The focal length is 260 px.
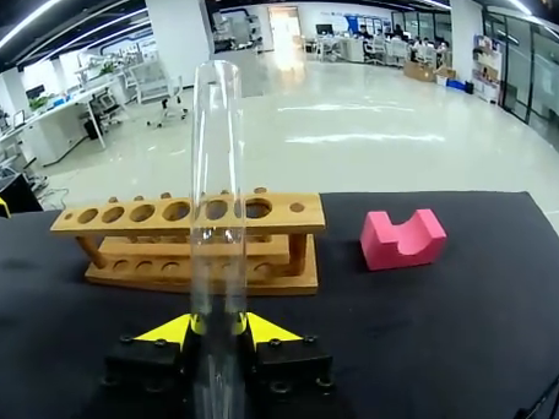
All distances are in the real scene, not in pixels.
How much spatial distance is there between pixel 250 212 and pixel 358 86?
4.367 metres

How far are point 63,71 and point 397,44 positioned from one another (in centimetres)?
817.5

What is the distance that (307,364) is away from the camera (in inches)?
2.72

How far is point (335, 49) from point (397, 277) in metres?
6.517

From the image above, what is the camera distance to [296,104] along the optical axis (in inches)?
123.27

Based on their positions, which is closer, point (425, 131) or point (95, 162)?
point (95, 162)

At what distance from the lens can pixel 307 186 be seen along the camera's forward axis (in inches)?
69.90

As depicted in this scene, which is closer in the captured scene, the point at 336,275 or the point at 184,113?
the point at 336,275

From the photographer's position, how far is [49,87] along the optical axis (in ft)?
12.776

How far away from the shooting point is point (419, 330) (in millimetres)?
183

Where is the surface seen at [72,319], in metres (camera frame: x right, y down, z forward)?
(-0.203, 0.112, 0.182)

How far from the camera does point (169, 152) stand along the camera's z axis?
227.5cm

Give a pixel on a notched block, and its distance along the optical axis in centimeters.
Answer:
[403, 239], 23.5 centimeters

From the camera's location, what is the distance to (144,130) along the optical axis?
9.407 ft

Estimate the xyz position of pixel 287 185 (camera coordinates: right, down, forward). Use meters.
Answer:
(0.057, -0.165, 1.793)

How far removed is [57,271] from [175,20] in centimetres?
503.8

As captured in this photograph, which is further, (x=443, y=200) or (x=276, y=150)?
(x=276, y=150)

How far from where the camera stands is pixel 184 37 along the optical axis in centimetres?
372.9
